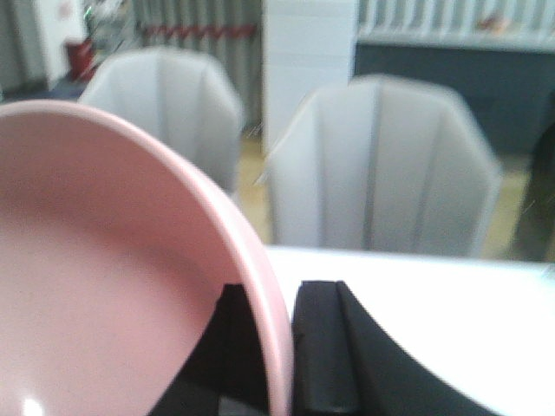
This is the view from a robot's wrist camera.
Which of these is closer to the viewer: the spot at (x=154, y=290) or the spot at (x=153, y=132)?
Should be the spot at (x=154, y=290).
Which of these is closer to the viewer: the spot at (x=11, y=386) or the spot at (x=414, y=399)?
Should be the spot at (x=414, y=399).
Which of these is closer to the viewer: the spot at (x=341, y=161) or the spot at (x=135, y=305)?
Should be the spot at (x=135, y=305).
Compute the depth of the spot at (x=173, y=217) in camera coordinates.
Somewhere near 13.7 centimetres.
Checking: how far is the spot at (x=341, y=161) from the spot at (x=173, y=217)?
About 88.8 centimetres, straight-line.
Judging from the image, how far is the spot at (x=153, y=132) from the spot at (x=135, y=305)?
About 133.4 centimetres.
